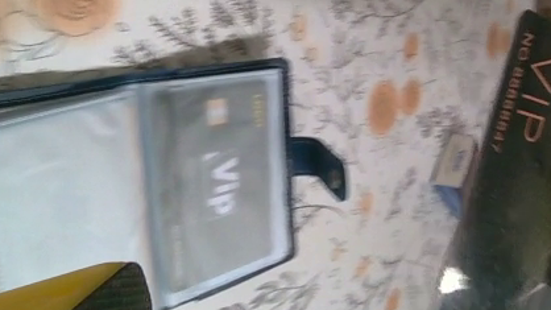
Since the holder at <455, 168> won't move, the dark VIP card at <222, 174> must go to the right in the image to meet it.
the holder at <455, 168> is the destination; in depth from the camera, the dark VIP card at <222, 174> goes farther
